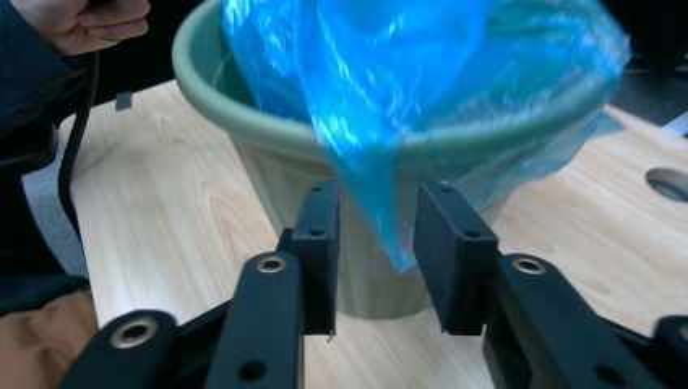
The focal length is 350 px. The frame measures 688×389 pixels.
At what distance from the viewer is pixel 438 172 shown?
13.8 centimetres

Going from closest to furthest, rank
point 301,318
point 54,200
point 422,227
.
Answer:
point 301,318, point 422,227, point 54,200

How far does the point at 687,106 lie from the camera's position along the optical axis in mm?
1389

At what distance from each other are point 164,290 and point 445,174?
26.9cm

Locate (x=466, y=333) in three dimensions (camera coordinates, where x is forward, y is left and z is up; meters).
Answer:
(0.081, -0.028, -0.032)

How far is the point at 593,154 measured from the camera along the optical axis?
1.276ft

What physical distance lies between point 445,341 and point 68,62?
1.302 feet

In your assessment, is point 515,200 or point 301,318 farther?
point 515,200

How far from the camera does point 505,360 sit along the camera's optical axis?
6.7cm

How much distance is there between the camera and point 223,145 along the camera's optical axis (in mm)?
433

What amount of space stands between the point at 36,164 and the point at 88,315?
0.16 meters

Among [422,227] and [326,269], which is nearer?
[326,269]

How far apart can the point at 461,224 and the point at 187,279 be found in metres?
0.29

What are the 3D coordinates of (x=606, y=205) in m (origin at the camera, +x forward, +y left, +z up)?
(0.340, -0.255, -0.011)

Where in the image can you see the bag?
(390,219)

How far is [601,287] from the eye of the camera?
28.3cm

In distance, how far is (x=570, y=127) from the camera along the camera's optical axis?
5.24 inches

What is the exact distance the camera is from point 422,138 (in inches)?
5.07
